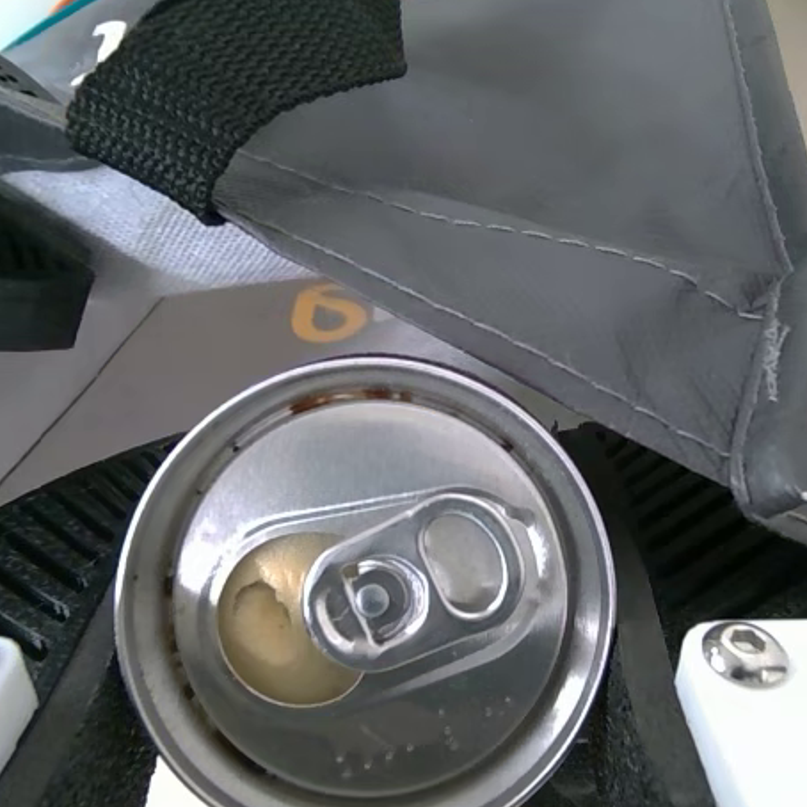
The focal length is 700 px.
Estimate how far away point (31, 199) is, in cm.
14.0
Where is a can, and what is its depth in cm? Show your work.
Pixel: (365, 582)
Edges: (116, 593), (612, 593)
Size in pixels = 612 − 116 = 496 px
Real size ≈ 5.5 cm
Depth = focal length × real size / size in pixels = 700 × 5.5 / 496 = 7.8 cm
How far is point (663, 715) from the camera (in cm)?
6.4
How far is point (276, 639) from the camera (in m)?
0.08
